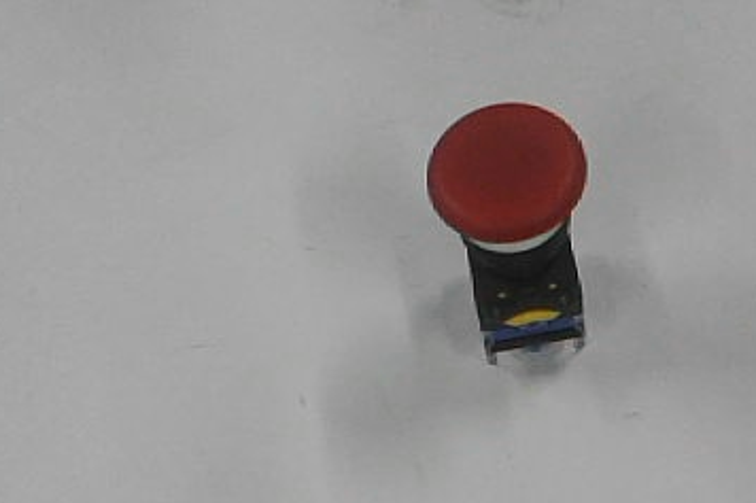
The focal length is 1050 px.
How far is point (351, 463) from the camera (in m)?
0.305
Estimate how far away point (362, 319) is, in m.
0.323
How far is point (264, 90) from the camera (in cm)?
35.7
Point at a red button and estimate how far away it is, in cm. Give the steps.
Position in the image: (506, 166)
Edges: (427, 172), (585, 172)
Size in pixels = 585 - 427 = 158 px
True size: about 3.8 cm
Distance = focal length * true size / size in pixels = 1050 * 3.8 / 158 = 25.3 cm
